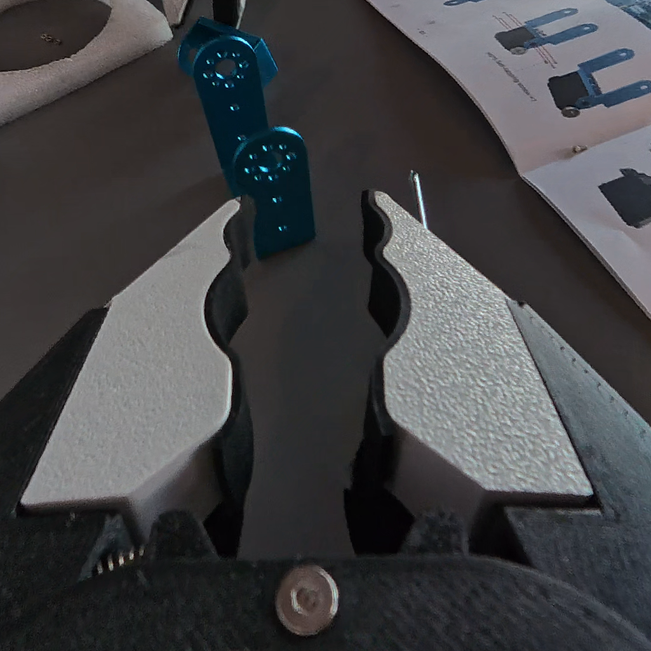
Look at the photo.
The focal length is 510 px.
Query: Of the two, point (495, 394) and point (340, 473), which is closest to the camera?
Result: point (495, 394)
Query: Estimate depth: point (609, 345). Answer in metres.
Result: 0.183 m
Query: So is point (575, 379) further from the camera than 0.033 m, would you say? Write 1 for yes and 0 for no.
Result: 1
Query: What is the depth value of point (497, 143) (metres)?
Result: 0.226 m
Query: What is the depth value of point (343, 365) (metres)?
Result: 0.184 m
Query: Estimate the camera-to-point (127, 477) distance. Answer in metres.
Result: 0.069 m
